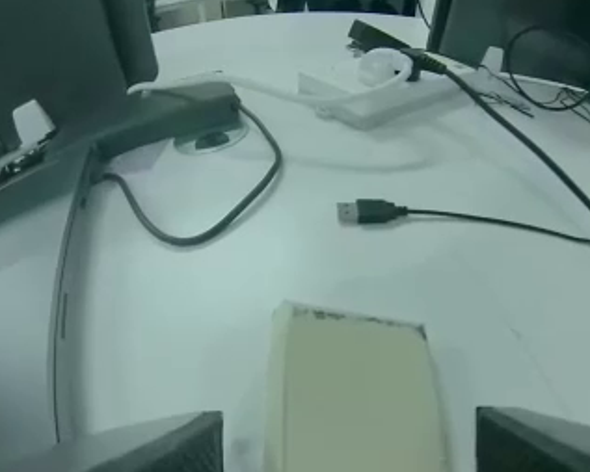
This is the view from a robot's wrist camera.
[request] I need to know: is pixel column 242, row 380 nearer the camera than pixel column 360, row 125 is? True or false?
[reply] True
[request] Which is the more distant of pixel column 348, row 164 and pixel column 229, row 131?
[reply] Pixel column 229, row 131
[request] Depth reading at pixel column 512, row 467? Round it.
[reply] About 4 centimeters
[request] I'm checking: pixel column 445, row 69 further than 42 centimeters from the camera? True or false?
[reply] False
